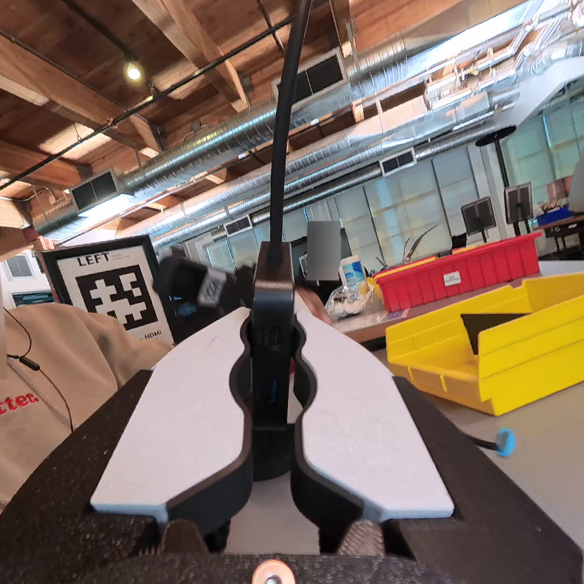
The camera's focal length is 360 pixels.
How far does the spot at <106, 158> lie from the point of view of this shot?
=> 481.4 cm.
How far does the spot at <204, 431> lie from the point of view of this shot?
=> 7.3 cm.
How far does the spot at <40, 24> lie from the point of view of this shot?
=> 293.2 cm.
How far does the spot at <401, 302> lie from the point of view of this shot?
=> 104.0 cm.
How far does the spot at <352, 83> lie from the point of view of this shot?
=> 372.1 cm.
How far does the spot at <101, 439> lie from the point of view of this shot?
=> 6.9 cm.
